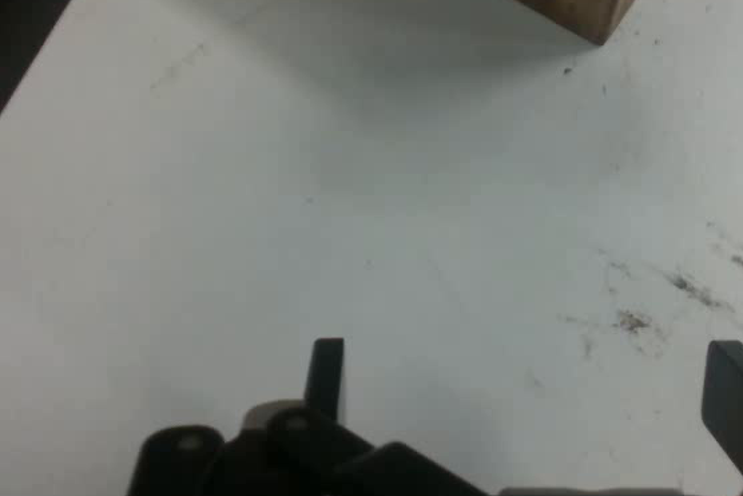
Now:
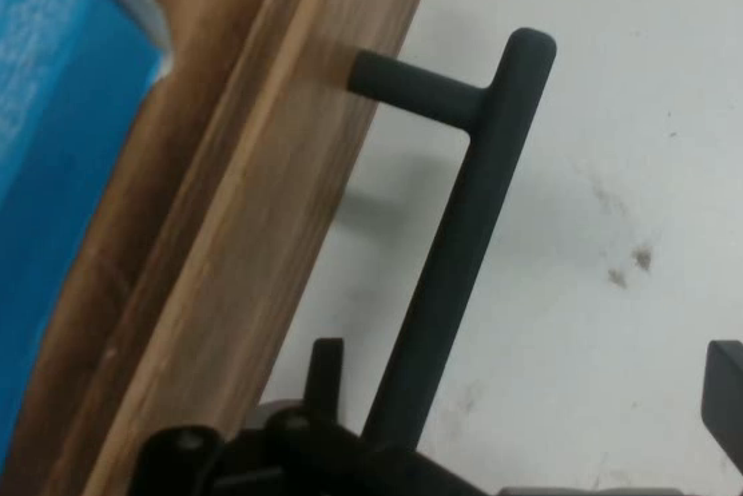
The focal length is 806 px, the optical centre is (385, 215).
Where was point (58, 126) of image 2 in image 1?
out of view
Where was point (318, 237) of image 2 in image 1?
out of view
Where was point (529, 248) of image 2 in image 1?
out of view
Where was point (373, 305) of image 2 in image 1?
out of view
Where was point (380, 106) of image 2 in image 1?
out of view
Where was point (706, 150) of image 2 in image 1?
out of view
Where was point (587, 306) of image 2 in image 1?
out of view
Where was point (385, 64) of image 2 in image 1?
out of view
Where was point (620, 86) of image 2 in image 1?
out of view
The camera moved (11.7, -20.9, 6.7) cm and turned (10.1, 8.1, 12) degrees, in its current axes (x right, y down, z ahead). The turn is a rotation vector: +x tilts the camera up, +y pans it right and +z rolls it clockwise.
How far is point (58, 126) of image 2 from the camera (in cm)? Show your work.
Match in image 1: out of view, so can't triangulate
Depth ≈ 13.3 cm
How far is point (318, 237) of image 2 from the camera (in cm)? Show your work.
Match in image 1: out of view, so can't triangulate
Depth ≈ 28.2 cm
